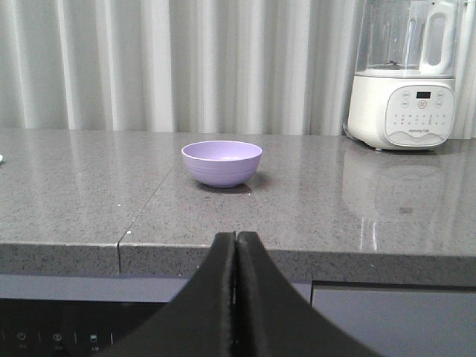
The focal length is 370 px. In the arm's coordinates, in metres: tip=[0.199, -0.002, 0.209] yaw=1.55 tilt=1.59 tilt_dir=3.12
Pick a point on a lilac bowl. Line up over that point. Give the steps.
Lilac bowl: at (219, 163)
Where the gripper would land: below the image
Offset right in the image ≈ -0.022 m
Offset up in the image ≈ 0.410 m
Image right, in the arm's axes = (cos(yaw), sin(yaw)) = (cos(1.55), sin(1.55)) = (0.021, 1.000)
Image up, in the arm's axes = (-sin(yaw), cos(yaw)) = (-1.000, 0.021)
Move = offset right × image right + offset up × image up = -0.022 × (0.021, 1.000) + 0.410 × (-1.000, 0.021) = (-0.410, -0.013) m
New position = tip + move = (0.199, -0.002) + (-0.410, -0.013) = (-0.211, -0.015) m
Length of the move = √((-0.410)² + (-0.013)²) = 0.410 m
Already lined up (within 0.02 m)? 0.410 ≥ 0.02, so no
